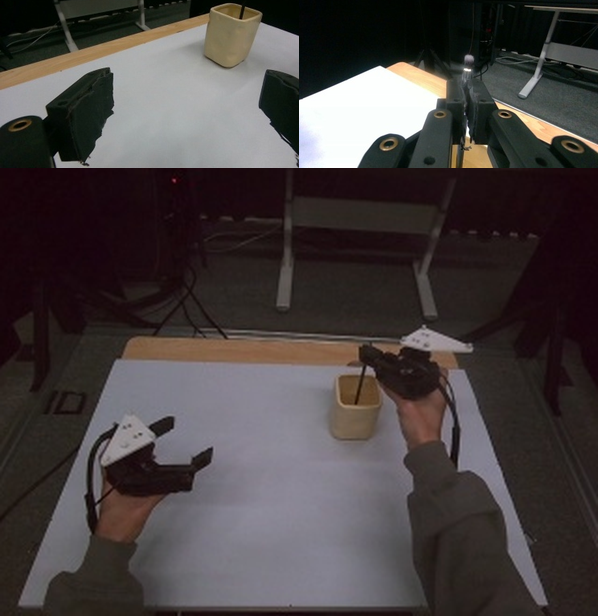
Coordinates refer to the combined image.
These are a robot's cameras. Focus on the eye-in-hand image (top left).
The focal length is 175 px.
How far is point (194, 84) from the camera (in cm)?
33.5
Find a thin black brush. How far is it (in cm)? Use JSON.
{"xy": [243, 9], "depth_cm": 34.4}
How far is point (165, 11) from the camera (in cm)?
239.4
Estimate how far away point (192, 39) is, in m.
0.480
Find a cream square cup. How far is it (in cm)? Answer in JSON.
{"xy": [232, 35], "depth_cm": 32.8}
